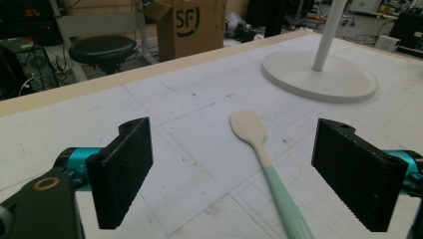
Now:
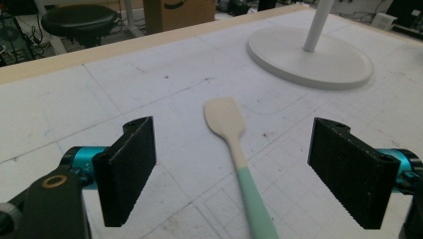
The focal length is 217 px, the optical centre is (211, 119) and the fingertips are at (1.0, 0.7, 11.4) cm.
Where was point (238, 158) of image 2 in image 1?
[263, 159]
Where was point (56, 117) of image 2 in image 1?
[106, 127]
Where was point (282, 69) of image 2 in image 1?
[295, 86]
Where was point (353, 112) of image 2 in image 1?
[362, 121]
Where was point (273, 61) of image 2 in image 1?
[286, 79]
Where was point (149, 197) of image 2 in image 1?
[191, 189]
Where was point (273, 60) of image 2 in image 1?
[286, 78]
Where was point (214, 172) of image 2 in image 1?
[244, 170]
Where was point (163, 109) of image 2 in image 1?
[194, 120]
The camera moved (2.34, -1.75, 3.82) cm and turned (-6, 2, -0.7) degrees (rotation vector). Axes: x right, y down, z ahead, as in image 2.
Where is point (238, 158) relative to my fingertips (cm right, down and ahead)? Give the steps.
Same point in image 1: (263, 159)
Lens distortion: small
With the camera's turn undone = (263, 159) rotated by (6, -2, 0.7) degrees = (254, 136)
Shift in y = 136 - 158 = -22 px
Pixels from centre = 136 - 119 = 17 px
Depth = (focal length * move down - pixels from centre * move ahead) / shift = (217 * (-1.75) - 17 * 3.82) / (-22) = (-379.75 - 64.94) / (-22) = -444.69 / (-22) = 20.2 cm
Right of the camera = (x - centre x) * depth / focal length = (238 - 211) * 20.2 / 217 = 2.5 cm
Down from the camera = (y - centre y) * depth / focal length = (158 - 119) * 20.2 / 217 = 3.6 cm
Offset = (right, down, depth) - fingertips = (2.5, 3.6, 20.2) - (1.0, 0.7, 11.4) = (1.5, 2.9, 8.8) cm
Would the fingertips close on that exact spot? no
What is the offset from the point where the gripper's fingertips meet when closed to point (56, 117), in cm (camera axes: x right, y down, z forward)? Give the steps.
Same point in image 1: (106, 127)
Lens distortion: small
With the camera's turn undone = (106, 127) rotated by (6, -2, 0.7) degrees = (96, 103)
Shift in x = 96 - 56 = 40 px
Pixels from centre = 96 - 211 = -115 px
Depth = (focal length * move right - pixels from centre * move ahead) / shift = (217 * 2.34 - (-115) * 3.82) / 40 = (507.78 - (-439.3)) / 40 = 947.08 / 40 = 23.7 cm
Right of the camera: about -17.1 cm
Down from the camera: about -0.3 cm
Offset = (right, down, depth) - fingertips = (-17.1, -0.3, 23.7) - (1.0, 0.7, 11.4) = (-18.1, -1.0, 12.3) cm
Would the fingertips close on that exact spot? no
